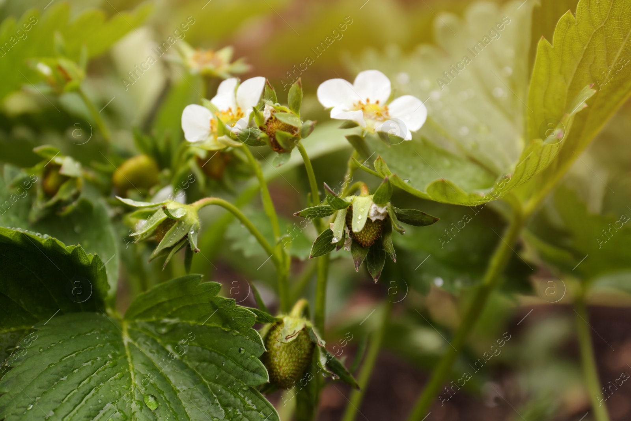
[INFO] the white strawberry flower at pixel (x=373, y=104) longest dimension: 1 in.
[INFO] the white strawberry flower at pixel (x=373, y=104) distance to camera: 6 in.
[INFO] measured depth of the green stem at pixel (x=264, y=192): 6 in.
